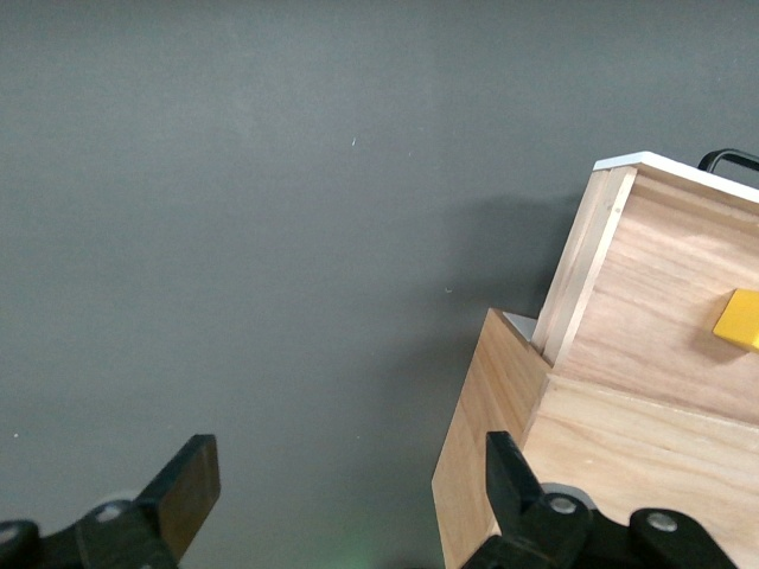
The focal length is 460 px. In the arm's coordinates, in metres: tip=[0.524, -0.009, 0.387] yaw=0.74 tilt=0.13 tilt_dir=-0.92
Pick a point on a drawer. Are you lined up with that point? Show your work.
Drawer: at (663, 286)
Spot straight below the gripper: (378, 270)
Error right in the image: about 0.276 m
Error up in the image: about 0.003 m
Image right, in the arm's axes = (cos(yaw), sin(yaw)) = (cos(0.74), sin(0.74)) = (0.738, 0.674)
Image up, in the arm's axes = (-sin(yaw), cos(yaw)) = (-0.674, 0.738)
Move = error right * image right + error up * image up = 0.276 * (0.738, 0.674) + 0.003 * (-0.674, 0.738) = (0.202, 0.188) m
Goal = tip + move = (0.524, -0.009) + (0.202, 0.188) = (0.726, 0.179) m
Distance to move = sqrt(0.202^2 + 0.188^2) = 0.276 m
Lined up (within 0.02 m)? 0.276 >= 0.02, so no
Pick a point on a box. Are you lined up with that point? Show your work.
Box: at (471, 427)
Spot straight below the gripper: (378, 270)
Error right in the image: about 0.102 m
Error up in the image: about -0.162 m
Image right, in the arm's axes = (cos(yaw), sin(yaw)) = (cos(0.74), sin(0.74)) = (0.738, 0.674)
Image up, in the arm's axes = (-sin(yaw), cos(yaw)) = (-0.674, 0.738)
Move = error right * image right + error up * image up = 0.102 * (0.738, 0.674) + (-0.162) * (-0.674, 0.738) = (0.184, -0.051) m
Goal = tip + move = (0.524, -0.009) + (0.184, -0.051) = (0.708, -0.060) m
Distance to move = sqrt(0.184^2 + (-0.051)^2) = 0.191 m
Lined up (within 0.02 m)? 0.191 >= 0.02, so no
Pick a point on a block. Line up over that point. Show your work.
Block: at (740, 320)
Spot straight below the gripper: (378, 270)
Error right in the image: about 0.341 m
Error up in the image: about -0.027 m
Image right, in the arm's axes = (cos(yaw), sin(yaw)) = (cos(0.74), sin(0.74)) = (0.738, 0.674)
Image up, in the arm's axes = (-sin(yaw), cos(yaw)) = (-0.674, 0.738)
Move = error right * image right + error up * image up = 0.341 * (0.738, 0.674) + (-0.027) * (-0.674, 0.738) = (0.270, 0.210) m
Goal = tip + move = (0.524, -0.009) + (0.270, 0.210) = (0.794, 0.201) m
Distance to move = sqrt(0.270^2 + 0.210^2) = 0.342 m
Lined up already (within 0.02 m)? 0.342 >= 0.02, so no
